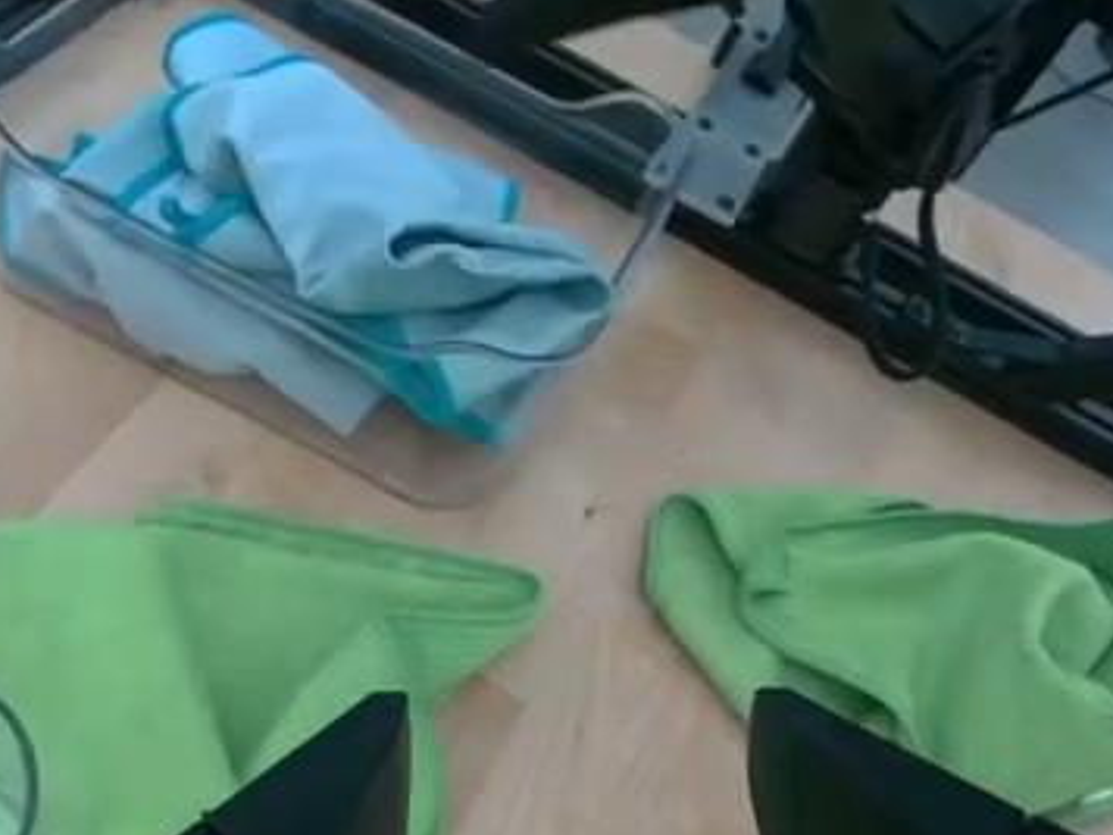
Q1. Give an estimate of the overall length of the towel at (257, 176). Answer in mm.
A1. 198 mm

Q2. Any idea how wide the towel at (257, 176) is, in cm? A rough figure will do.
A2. 12 cm

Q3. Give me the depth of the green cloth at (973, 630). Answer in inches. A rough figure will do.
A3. 15 in

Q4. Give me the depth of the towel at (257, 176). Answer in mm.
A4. 363 mm

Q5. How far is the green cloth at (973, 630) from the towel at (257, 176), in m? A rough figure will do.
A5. 0.32 m

